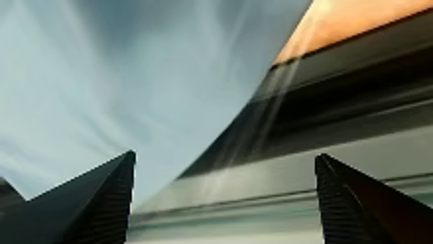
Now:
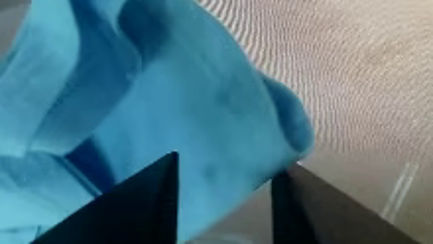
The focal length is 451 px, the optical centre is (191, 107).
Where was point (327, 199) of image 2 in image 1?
on the gripper
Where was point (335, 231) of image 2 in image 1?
on the gripper
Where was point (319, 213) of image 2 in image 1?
on the gripper
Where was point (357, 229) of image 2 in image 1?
on the gripper
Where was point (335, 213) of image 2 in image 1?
on the gripper
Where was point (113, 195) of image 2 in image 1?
on the gripper
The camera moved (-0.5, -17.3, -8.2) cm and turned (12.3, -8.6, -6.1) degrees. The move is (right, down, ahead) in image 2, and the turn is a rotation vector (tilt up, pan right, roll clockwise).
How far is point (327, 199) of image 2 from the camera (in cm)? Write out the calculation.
Match in image 1: it moves with the camera, so can't triangulate
Estimated depth ~ 13.1 cm
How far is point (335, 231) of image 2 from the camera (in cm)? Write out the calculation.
Match in image 1: it moves with the camera, so can't triangulate
Estimated depth ~ 11.6 cm
